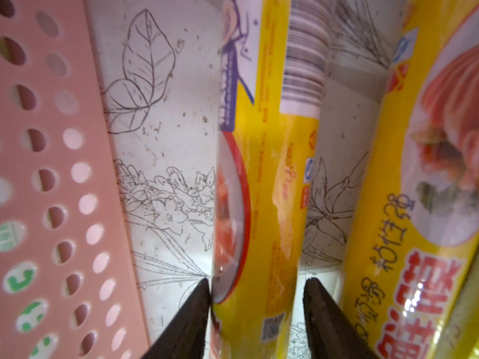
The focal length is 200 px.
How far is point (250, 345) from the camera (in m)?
0.079
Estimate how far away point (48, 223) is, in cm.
8.1
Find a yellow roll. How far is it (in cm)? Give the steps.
Location: (256, 186)
Opposite edges: (217, 176), (310, 181)
Size in pixels = sqrt((310 - 217)^2 + (181 - 176)^2) = 93 px
Physical size ≈ 3.4 cm
Depth = focal length * physical size / size in pixels = 200 * 3.4 / 93 = 7.3 cm
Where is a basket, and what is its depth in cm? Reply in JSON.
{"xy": [92, 118], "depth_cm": 10.2}
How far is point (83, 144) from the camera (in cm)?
9.7
